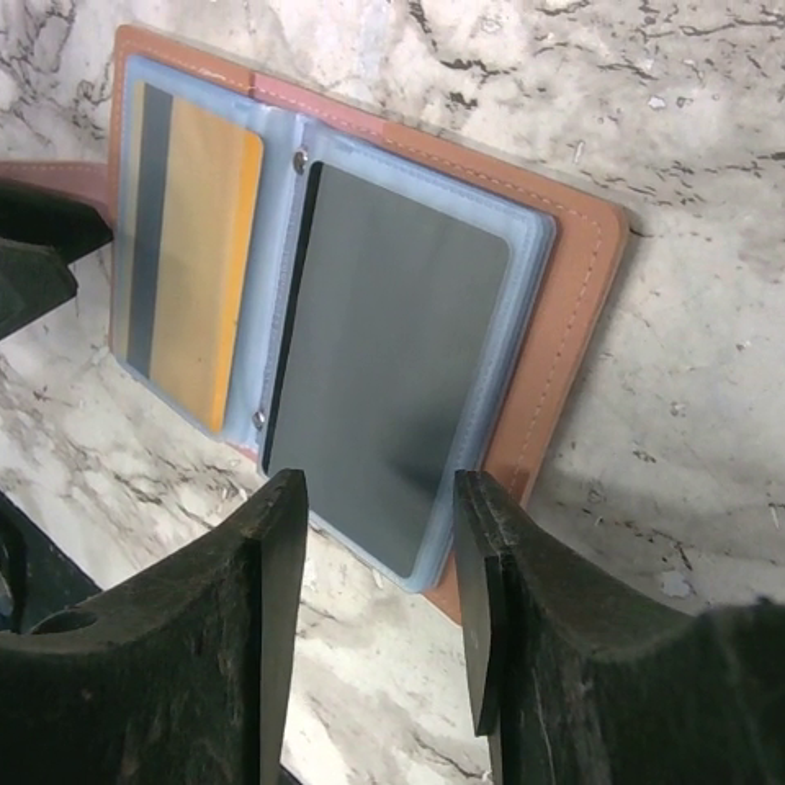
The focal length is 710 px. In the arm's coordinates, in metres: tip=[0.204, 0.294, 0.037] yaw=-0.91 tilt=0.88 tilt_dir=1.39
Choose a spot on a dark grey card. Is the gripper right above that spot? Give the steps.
Dark grey card: at (385, 360)
Where the gripper would land: (421, 466)
Offset right in the image: about -0.010 m
Offset up in the image: about 0.023 m
Image right, in the arm's axes = (cos(yaw), sin(yaw)) = (cos(-0.91), sin(-0.91)) = (0.614, -0.790)
Image up, in the arm's axes = (-sin(yaw), cos(yaw)) = (0.790, 0.614)
Move = offset right * image right + offset up * image up = -0.010 * (0.614, -0.790) + 0.023 * (0.790, 0.614) = (0.012, 0.022) m
New position = tip + move = (0.204, 0.294) + (0.012, 0.022) = (0.216, 0.316) m
Distance to move = sqrt(0.012^2 + 0.022^2) = 0.025 m
Lined up (within 0.02 m)? 0.025 >= 0.02, so no
